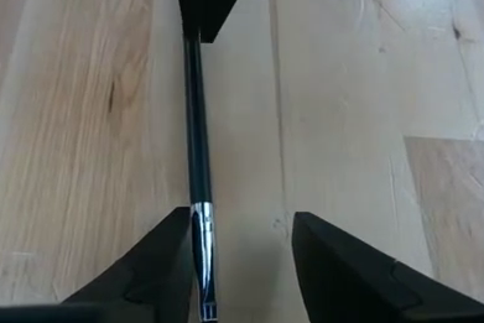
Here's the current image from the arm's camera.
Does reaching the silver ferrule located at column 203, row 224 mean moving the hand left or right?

Left.

